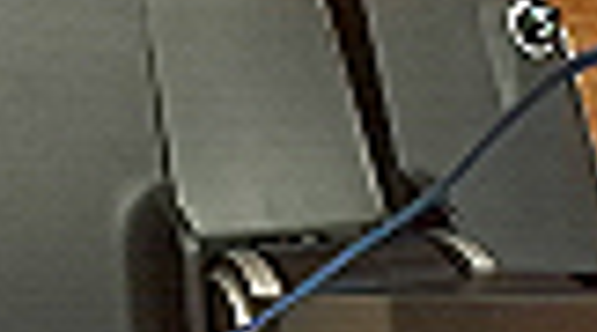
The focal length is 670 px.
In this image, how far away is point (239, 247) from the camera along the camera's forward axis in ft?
1.581

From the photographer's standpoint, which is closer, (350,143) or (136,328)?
(136,328)

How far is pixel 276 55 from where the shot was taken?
22.24 inches

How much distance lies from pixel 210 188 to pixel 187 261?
107 millimetres

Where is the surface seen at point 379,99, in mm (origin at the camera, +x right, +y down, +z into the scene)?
(66, -54, 562)

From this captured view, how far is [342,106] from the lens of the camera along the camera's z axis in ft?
1.888

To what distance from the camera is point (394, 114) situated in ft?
1.829

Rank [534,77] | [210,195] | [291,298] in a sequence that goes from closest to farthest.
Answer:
[291,298] → [210,195] → [534,77]

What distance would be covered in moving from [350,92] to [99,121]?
0.231 metres

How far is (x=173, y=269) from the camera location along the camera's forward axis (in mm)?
425

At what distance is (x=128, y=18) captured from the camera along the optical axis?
0.468 meters

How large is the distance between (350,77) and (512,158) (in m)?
0.163

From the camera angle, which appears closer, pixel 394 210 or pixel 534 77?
pixel 394 210

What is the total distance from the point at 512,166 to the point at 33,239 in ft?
1.349

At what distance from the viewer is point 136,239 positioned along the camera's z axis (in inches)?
16.61

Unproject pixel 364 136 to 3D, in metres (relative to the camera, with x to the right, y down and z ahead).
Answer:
(0.055, -0.024, 0.570)

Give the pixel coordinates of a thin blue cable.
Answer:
[490, 136]

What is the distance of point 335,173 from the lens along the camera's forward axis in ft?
1.802
